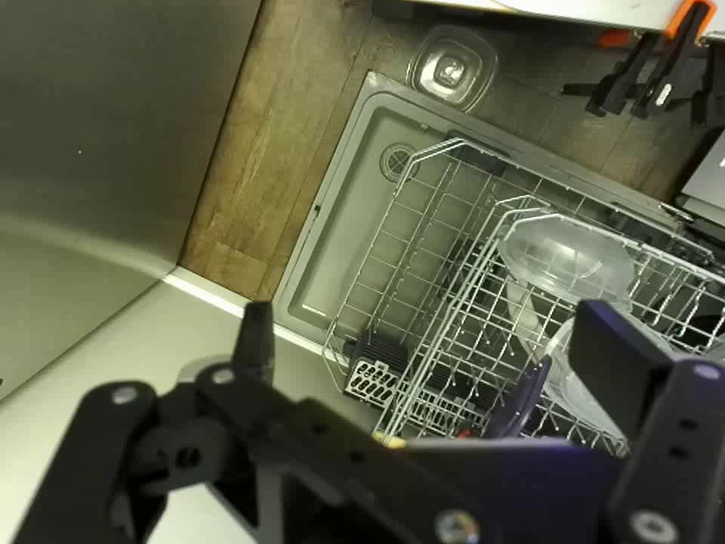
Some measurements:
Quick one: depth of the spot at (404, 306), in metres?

1.255 m.

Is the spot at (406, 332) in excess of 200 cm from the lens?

No.

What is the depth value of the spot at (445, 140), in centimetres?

114.0 cm.

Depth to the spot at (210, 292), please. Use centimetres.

149.9 cm.

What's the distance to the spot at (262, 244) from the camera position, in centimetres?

149.1 cm.

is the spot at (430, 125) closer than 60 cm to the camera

No.

